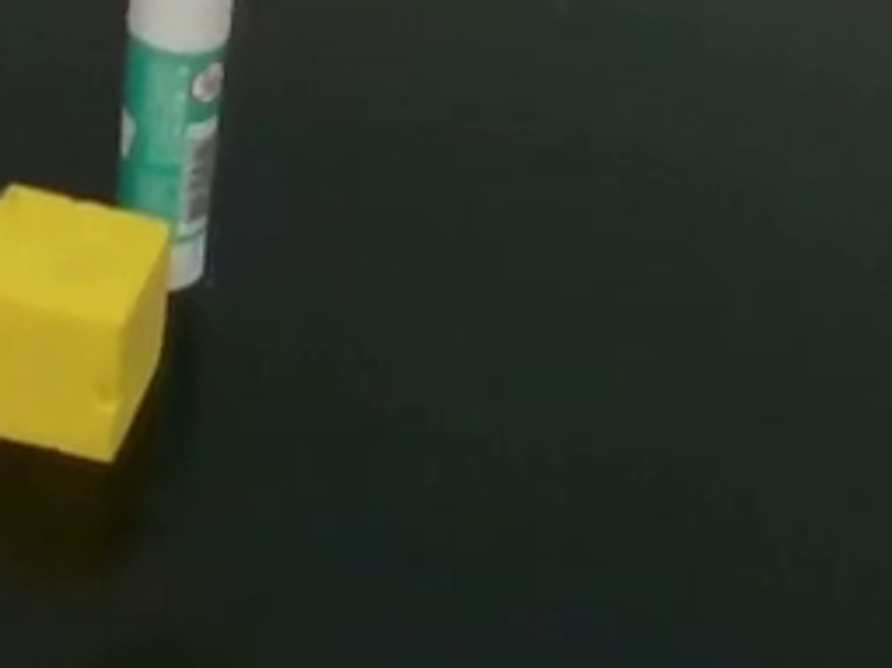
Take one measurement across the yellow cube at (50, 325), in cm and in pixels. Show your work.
Real size ≈ 4.1 cm
Endpoints: (22, 443), (80, 202)
Size in the image = √((80 - 22)² + (443 - 202)²) = 248 px
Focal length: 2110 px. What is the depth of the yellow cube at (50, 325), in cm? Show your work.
Distance from the camera = focal length × real size / size in the image = 2110 × 4.1 / 248 = 34.9 cm
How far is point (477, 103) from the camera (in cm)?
44.7
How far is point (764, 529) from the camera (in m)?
0.365
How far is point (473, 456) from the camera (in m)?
0.366
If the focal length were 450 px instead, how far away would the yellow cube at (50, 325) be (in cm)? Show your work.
Distance from the camera = focal length × real size / size in the image = 450 × 4.1 / 248 = 7.4 cm
